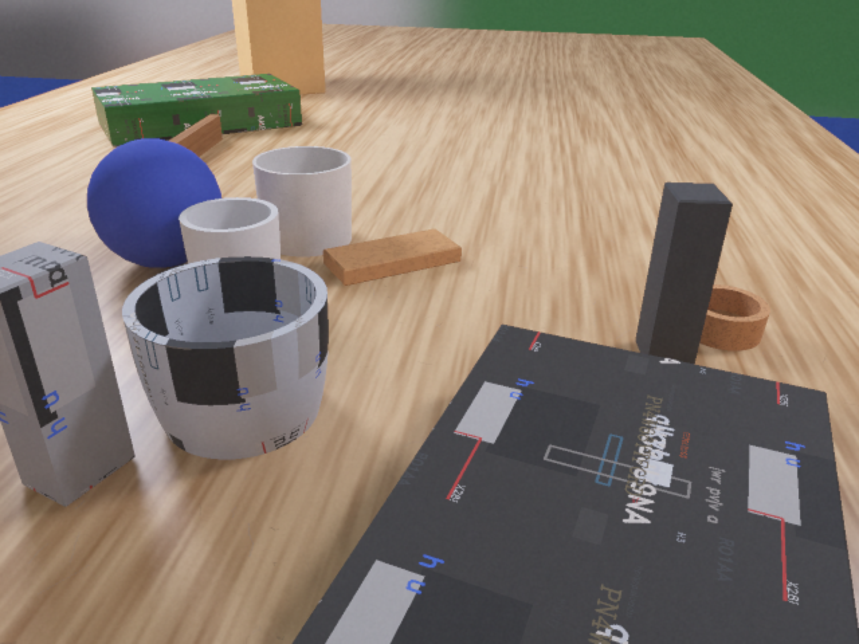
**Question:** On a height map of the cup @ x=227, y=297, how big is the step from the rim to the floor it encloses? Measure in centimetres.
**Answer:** 4.7

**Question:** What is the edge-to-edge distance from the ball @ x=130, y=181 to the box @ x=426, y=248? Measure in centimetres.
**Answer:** 5.6

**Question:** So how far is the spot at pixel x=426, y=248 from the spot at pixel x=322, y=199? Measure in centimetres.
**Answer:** 6.2

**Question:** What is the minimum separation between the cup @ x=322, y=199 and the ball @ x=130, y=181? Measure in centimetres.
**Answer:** 2.0

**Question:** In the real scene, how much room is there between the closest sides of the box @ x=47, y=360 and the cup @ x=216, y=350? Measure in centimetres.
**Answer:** 0.8

